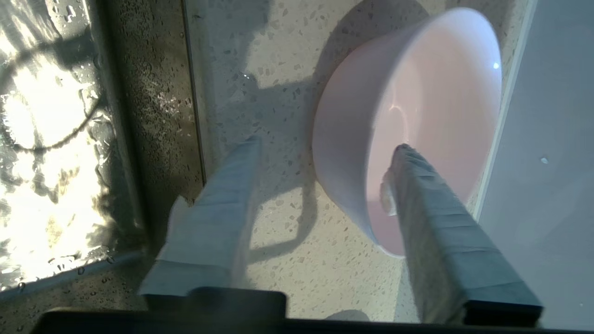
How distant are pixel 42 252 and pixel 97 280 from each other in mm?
57

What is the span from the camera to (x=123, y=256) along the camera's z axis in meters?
0.32

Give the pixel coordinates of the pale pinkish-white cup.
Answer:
(417, 107)

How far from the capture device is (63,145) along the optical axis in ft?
0.89

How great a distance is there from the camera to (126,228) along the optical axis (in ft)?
1.04

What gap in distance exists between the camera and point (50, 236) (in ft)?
0.94

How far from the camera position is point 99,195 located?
296 mm

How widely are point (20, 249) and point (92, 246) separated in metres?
0.06

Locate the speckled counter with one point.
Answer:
[287, 259]

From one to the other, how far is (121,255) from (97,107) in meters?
0.16

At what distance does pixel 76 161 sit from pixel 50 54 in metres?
0.09

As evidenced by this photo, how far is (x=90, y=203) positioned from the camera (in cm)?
29.4

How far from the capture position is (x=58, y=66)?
0.25 metres

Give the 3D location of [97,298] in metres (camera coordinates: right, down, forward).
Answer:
(-0.205, 0.133, 0.302)

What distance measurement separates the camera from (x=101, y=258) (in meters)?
0.31

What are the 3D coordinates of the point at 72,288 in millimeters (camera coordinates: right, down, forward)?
(-228, 121, 298)
